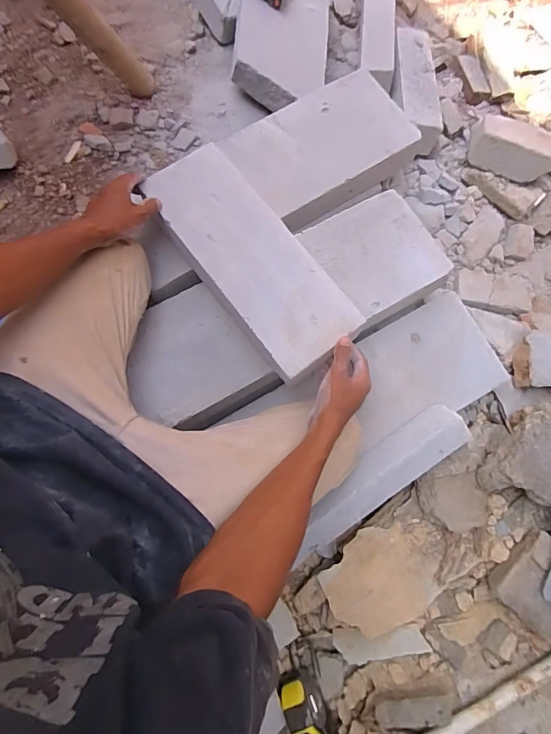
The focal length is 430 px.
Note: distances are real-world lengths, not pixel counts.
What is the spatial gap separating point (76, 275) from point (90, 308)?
0.05m

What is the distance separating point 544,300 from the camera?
0.94 m

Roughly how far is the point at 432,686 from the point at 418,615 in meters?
0.10

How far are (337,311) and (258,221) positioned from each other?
0.19 meters

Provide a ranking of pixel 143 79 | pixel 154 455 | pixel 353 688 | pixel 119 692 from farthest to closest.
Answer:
1. pixel 143 79
2. pixel 353 688
3. pixel 154 455
4. pixel 119 692

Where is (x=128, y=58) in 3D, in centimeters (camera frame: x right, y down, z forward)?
(-30.7, -64.6, 89.1)

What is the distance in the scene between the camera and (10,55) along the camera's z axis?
3.285 ft

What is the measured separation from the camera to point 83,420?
0.49 meters

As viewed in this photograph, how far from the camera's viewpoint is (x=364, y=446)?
737 mm

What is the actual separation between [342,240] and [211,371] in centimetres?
32.8

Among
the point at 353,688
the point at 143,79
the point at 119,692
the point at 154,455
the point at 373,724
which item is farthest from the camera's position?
the point at 143,79

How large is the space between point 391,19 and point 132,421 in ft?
3.49

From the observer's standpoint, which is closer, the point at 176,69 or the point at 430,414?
the point at 430,414

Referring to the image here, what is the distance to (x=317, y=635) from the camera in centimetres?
74.7

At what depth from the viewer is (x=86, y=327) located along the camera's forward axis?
0.57m

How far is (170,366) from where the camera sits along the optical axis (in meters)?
0.69

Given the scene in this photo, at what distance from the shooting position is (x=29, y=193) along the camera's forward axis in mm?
926

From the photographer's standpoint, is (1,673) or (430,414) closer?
(1,673)

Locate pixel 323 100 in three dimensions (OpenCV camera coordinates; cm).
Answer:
(9.4, -52.3, 83.5)

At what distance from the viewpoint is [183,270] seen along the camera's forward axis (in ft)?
2.41

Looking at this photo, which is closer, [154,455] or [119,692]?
[119,692]

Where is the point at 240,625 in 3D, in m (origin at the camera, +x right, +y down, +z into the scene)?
(-0.025, 0.189, 0.311)

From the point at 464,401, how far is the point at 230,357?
0.43m
